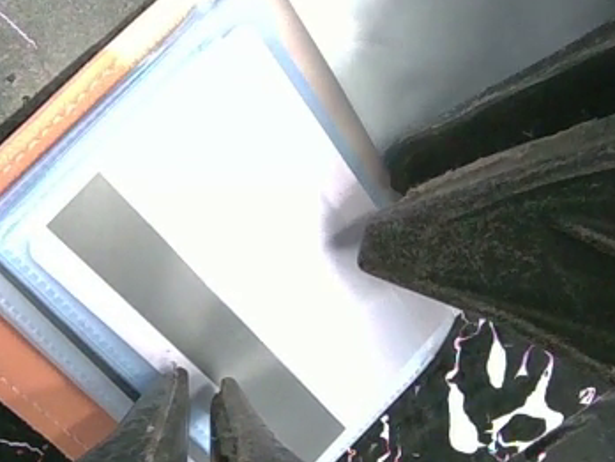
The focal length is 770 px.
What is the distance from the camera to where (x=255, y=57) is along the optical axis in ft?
0.477

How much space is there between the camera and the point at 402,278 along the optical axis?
0.471 feet

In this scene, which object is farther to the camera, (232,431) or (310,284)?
(310,284)

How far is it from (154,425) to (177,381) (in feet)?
0.095

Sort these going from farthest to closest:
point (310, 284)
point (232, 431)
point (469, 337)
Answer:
point (469, 337) > point (310, 284) > point (232, 431)

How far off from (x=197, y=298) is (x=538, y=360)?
11.5 cm

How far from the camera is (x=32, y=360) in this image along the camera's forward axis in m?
0.136

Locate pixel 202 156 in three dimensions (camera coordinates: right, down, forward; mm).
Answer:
(-20, -14, 143)

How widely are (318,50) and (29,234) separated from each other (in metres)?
0.065

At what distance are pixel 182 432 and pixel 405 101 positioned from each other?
3.17 inches

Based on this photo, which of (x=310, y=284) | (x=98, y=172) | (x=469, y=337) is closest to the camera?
(x=98, y=172)

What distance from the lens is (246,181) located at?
0.486ft

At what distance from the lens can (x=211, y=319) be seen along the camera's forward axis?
150 millimetres

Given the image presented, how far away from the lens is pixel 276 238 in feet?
0.504

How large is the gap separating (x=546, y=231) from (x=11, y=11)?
95 mm

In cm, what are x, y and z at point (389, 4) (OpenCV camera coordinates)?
(1.5, -4.4, 15.7)

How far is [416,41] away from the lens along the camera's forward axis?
16.1cm

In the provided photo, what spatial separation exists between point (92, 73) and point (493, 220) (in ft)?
0.239

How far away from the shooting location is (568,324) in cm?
13.7

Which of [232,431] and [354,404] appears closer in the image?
[232,431]

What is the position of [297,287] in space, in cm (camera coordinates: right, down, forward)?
(-0.2, 1.2, 15.9)

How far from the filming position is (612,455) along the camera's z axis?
25.6cm

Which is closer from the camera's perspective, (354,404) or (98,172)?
(98,172)
